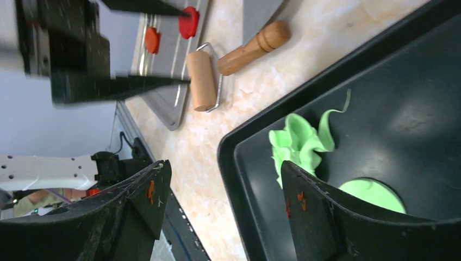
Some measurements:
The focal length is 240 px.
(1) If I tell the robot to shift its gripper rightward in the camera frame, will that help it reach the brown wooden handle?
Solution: yes
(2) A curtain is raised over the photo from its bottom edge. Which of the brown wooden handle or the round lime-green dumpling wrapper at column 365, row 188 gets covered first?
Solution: the round lime-green dumpling wrapper
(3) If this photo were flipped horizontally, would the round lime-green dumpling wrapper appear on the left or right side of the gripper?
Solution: left
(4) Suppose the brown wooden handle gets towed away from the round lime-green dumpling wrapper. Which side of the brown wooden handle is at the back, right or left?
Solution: right
